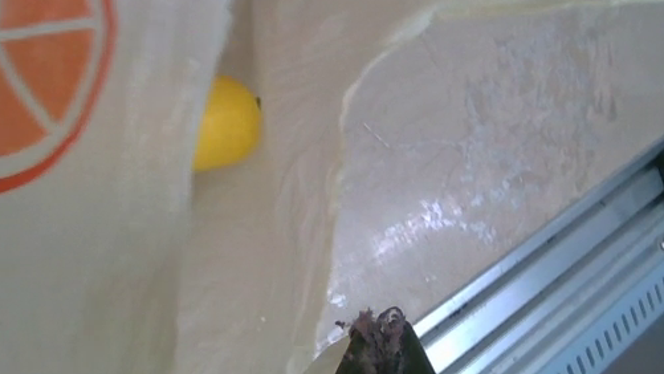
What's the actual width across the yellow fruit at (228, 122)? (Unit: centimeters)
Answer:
2.9 cm wide.
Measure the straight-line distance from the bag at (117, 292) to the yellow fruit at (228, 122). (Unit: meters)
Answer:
Approximately 0.102 m.
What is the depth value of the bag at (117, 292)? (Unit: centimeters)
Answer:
25.1 cm, roughly.
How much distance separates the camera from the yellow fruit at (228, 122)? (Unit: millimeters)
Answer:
237 mm from the camera.
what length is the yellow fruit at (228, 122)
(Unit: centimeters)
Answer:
4.1 cm end to end.
